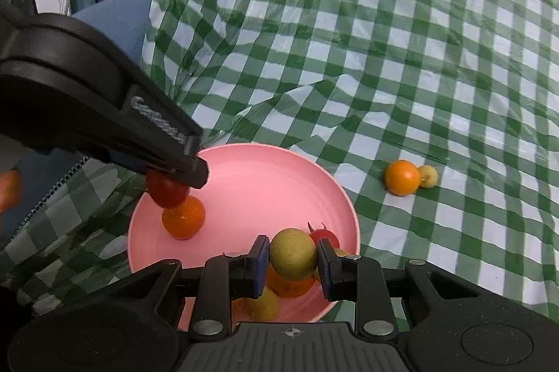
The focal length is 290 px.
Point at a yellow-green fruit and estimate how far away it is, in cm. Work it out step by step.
Pixel: (293, 249)
Opposite edges: (293, 228), (293, 280)
Span in pixels = 280 - 228 = 52 px
Real span: about 2.3 cm
Distance from the camera = focal length * real span / span in pixels = 290 * 2.3 / 52 = 12.8 cm
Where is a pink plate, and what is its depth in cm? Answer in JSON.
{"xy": [259, 189], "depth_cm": 28.4}
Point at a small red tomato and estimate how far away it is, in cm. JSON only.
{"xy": [168, 193], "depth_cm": 16.7}
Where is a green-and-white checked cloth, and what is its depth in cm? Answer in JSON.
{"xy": [358, 44], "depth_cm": 43.1}
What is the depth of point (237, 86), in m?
0.401
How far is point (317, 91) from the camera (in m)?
0.395
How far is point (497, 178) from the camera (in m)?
0.315
